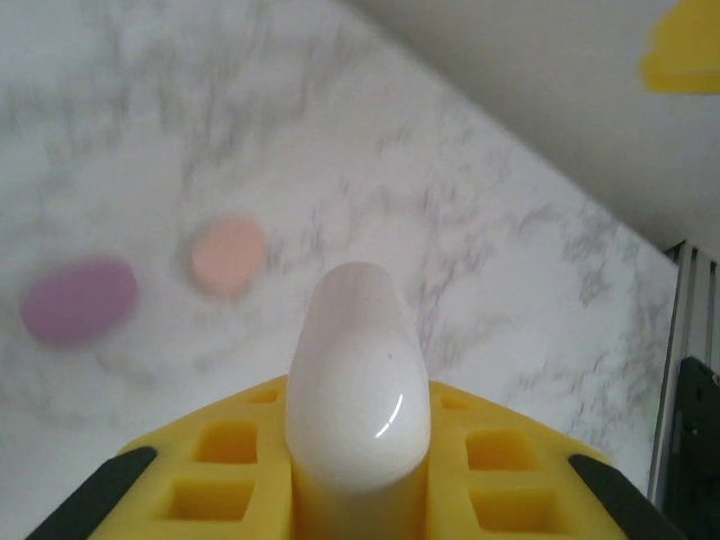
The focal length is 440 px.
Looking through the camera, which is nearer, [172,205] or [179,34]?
[172,205]

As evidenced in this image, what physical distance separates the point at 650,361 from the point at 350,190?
340 mm

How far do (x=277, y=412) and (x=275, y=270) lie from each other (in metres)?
0.259

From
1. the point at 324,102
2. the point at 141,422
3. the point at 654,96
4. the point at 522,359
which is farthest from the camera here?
the point at 654,96

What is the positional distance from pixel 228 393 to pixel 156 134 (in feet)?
0.730

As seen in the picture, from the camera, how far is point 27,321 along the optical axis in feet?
0.752

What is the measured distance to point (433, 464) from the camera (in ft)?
0.209

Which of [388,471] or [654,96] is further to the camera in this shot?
[654,96]

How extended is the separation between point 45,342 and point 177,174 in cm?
15.5

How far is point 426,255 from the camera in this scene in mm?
397

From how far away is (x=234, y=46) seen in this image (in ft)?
1.508

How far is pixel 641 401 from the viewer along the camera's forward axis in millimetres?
398

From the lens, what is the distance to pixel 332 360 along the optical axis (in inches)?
2.80

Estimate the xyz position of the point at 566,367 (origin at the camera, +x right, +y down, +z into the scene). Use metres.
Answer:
(0.185, 0.086, 0.387)

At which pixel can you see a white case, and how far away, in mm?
(358,372), 69 mm

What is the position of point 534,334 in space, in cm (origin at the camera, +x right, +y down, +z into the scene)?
(16.0, 5.8, 39.4)

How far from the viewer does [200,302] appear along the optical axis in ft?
0.969

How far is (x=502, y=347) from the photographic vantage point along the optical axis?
1.220 ft
